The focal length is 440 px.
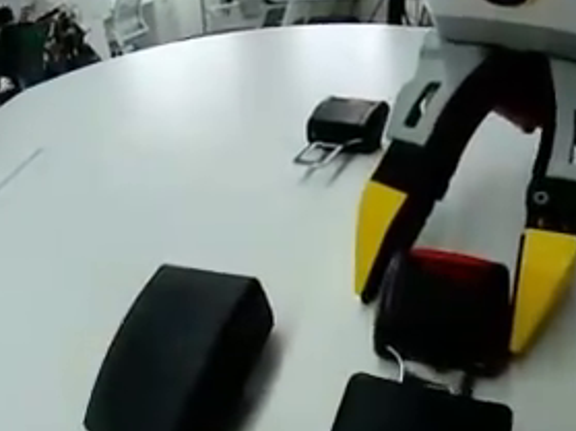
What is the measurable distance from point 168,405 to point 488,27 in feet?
0.627

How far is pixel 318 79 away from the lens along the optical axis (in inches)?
17.10

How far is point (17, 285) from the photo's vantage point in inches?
9.53

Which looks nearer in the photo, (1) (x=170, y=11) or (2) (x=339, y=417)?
(2) (x=339, y=417)

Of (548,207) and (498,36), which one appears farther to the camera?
(498,36)

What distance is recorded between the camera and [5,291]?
24.1 centimetres

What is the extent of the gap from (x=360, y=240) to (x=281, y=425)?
84 millimetres

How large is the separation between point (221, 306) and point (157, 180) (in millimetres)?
177

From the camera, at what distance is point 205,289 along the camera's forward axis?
159 mm

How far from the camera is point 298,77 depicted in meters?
0.449

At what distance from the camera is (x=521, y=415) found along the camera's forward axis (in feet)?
0.417

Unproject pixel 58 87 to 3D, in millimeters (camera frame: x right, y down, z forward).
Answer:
(-437, -274, 737)

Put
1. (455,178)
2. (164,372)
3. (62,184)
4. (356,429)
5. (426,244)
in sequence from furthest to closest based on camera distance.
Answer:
(62,184)
(455,178)
(426,244)
(164,372)
(356,429)

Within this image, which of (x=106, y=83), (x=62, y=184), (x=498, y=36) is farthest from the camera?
(x=106, y=83)

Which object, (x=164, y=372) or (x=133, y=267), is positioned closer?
(x=164, y=372)

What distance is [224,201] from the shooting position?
264 millimetres

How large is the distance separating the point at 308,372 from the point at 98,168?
0.913ft

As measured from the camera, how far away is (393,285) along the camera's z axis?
0.509 ft

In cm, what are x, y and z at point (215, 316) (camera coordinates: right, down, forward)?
(-2.6, 3.4, 14.9)

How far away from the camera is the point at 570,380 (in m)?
0.135

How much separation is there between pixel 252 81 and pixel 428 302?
37.0 cm

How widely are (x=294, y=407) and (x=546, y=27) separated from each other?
0.585ft

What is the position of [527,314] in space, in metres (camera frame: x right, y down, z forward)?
(0.087, 0.033, 0.140)
